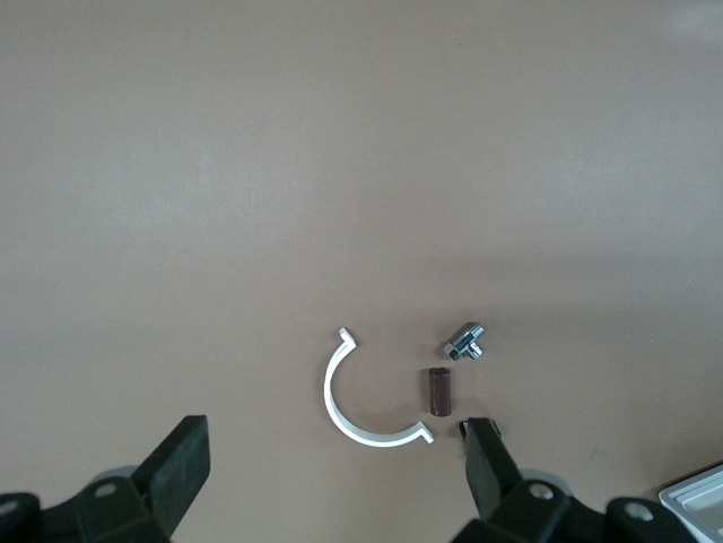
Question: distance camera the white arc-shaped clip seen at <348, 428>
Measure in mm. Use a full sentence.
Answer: In this image, the depth of the white arc-shaped clip seen at <348, 428> is roughly 605 mm.

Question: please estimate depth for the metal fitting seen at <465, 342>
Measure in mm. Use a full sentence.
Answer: The metal fitting seen at <465, 342> has a depth from the camera of 590 mm.

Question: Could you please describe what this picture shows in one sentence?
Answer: The picture shows a white arc-shaped piece, a small dark brown cylinder and a silvery metal fitting lying on a plain greyish-beige surface, with two black gripper fingers in the foreground and part of a pale tray-like object at the lower right.

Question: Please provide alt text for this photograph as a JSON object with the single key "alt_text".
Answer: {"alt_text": "A white curved piece, a dark brown cylinder and a shiny metal fitting on a plain surface, with black gripper fingers at the bottom edge."}

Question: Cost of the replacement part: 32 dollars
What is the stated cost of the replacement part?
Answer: The stated cost of the replacement part is 32 dollars.

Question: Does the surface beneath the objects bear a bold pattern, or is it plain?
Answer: The surface is plain, with no bold pattern.

